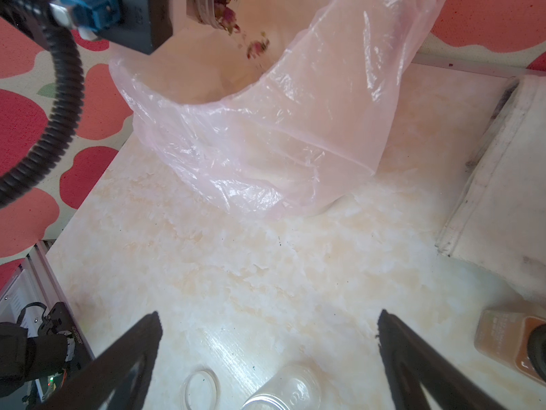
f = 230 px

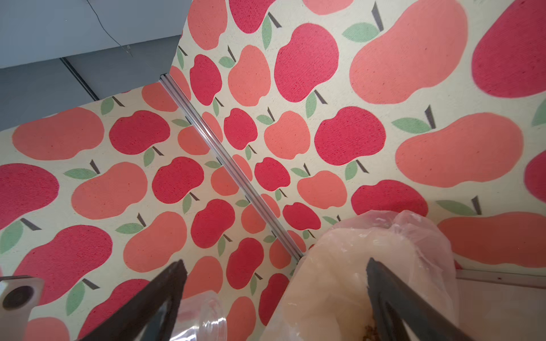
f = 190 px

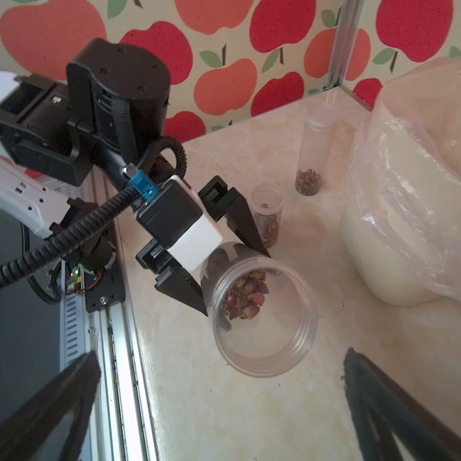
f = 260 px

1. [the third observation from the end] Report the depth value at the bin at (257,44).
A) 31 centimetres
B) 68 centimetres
A
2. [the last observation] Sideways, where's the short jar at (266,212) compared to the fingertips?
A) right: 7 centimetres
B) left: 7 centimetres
A
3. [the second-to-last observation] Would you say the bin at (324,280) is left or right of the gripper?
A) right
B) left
A
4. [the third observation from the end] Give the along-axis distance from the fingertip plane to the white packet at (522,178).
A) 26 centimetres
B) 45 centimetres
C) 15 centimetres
C
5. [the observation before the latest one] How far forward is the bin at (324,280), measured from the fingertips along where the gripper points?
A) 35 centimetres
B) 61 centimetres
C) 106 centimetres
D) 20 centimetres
D
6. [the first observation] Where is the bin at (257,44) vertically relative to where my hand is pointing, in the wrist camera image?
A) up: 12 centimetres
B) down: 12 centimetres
A
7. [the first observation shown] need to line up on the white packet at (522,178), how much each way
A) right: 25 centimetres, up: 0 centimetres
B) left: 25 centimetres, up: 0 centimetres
A
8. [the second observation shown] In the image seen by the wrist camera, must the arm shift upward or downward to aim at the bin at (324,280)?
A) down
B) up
A
